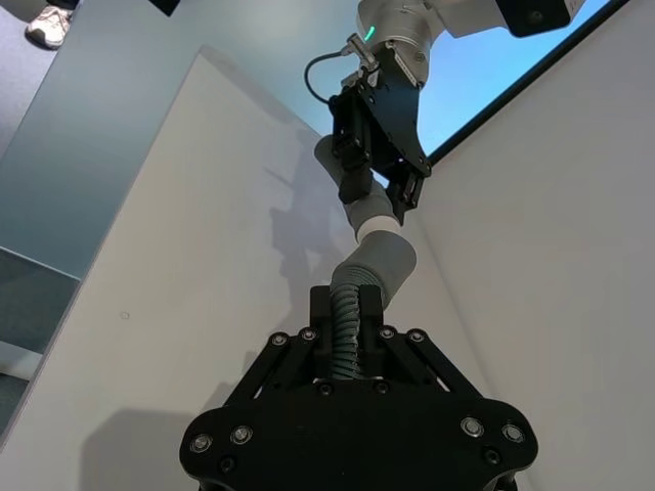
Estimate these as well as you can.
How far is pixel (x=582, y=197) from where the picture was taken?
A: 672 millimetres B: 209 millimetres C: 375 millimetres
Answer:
A: 672 millimetres
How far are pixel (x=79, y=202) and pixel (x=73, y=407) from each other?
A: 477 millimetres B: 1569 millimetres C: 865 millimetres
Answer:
C: 865 millimetres
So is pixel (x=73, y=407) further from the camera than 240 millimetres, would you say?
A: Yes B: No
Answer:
B: No
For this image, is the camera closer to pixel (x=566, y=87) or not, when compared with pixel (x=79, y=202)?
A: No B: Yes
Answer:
B: Yes
